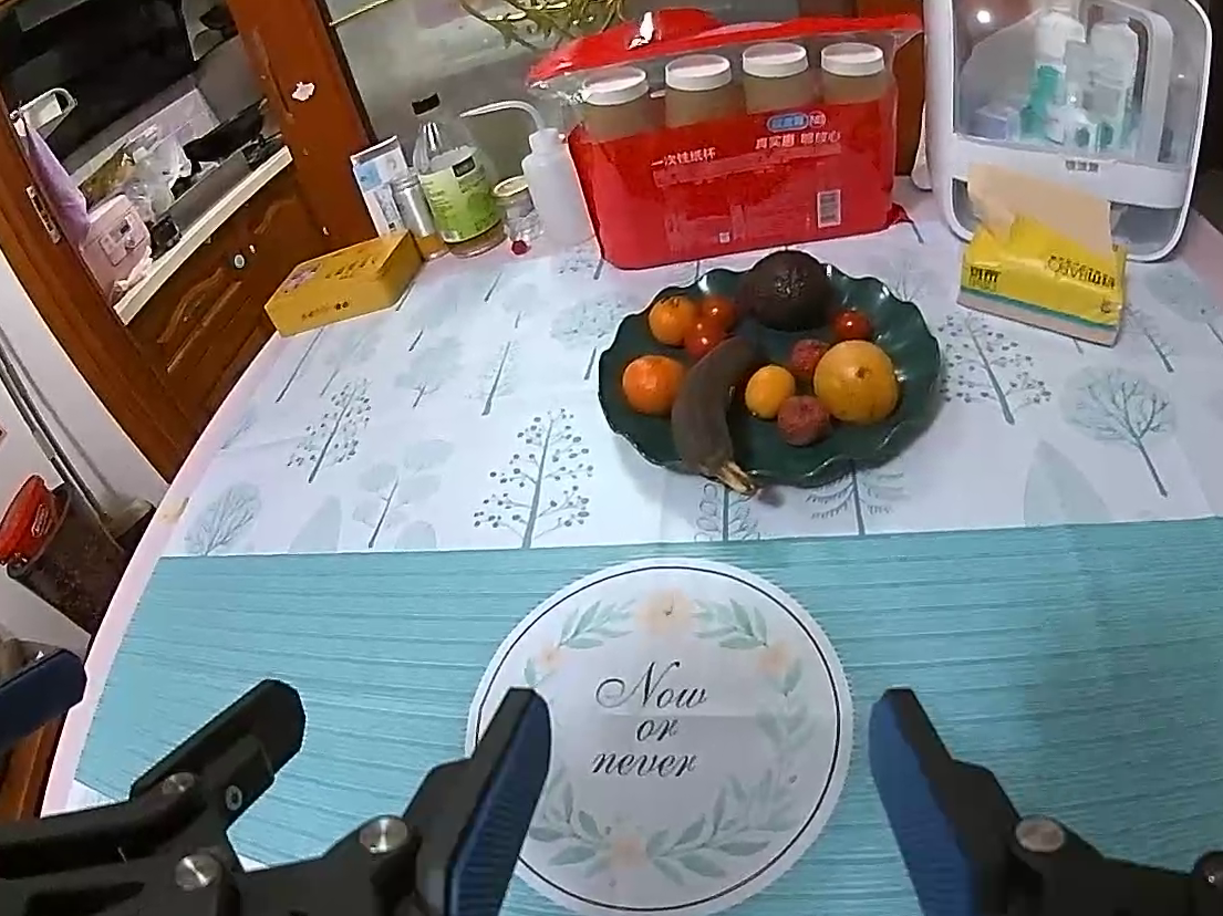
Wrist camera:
Operator: how far away is the large yellow citrus seen at (857, 380) from the camera in this shot
Measure in centimeters. Just the number.
Robot: 40.3
Operator: How far would I have to move to get from the avocado seen at (783, 290) to the dark green plate seen at (900, 330) in a straight line in centimeters? Just the number.
Robot: 9.1
Operator: How wide is the avocado seen at (783, 290) where the fingers would close on it in centimeters? Just the number.
Robot: 6.9
